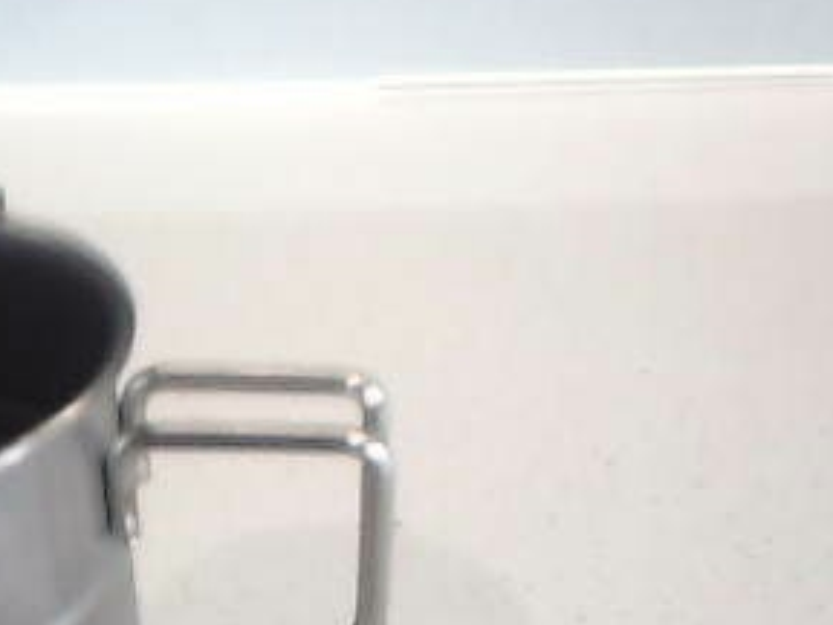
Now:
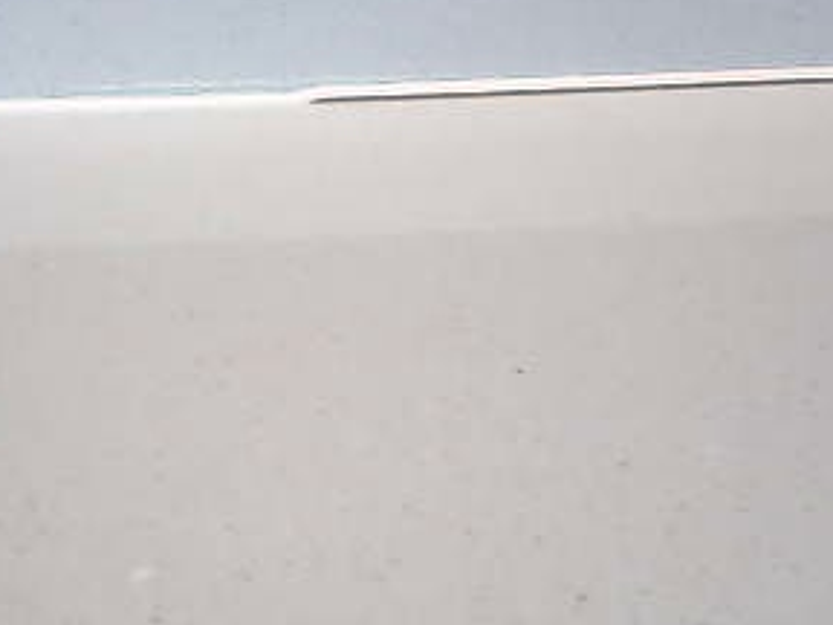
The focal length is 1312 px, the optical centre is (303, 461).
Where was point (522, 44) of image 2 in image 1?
[553, 42]
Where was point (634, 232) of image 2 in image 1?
[649, 200]
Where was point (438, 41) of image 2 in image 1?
[482, 39]
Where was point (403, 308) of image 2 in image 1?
[461, 256]
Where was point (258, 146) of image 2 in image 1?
[330, 125]
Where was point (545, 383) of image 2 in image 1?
[578, 313]
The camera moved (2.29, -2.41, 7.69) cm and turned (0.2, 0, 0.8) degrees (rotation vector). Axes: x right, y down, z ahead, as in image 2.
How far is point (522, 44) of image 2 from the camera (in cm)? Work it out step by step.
In image 1: (553, 42)
Lens distortion: small
With the camera's turn undone = (553, 42) rotated by (-0.2, 0, -0.8) degrees = (547, 44)
Disparity in x = 547 - 522 = 25 px
Pixels from centre = 547 - 303 = 244 px
Depth = (focal length * move right - pixels from centre * move ahead) / disparity = (1312 * 2.29 - 244 * 7.69) / 25 = (3004.48 - 1876.36) / 25 = 1128.12 / 25 = 45.1 cm
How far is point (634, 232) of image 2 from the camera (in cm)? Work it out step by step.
In image 1: (649, 200)
Lens distortion: small
With the camera's turn undone = (649, 200) rotated by (-0.2, 0, -0.8) degrees = (645, 200)
Disparity in y = 200 - 232 = -32 px
Pixels from centre = 200 - 461 = -261 px
Depth = (focal length * move down - pixels from centre * move ahead) / disparity = (1312 * (-2.41) - (-261) * 7.69) / (-32) = (-3161.92 - (-2007.09)) / (-32) = -1154.83 / (-32) = 36.1 cm
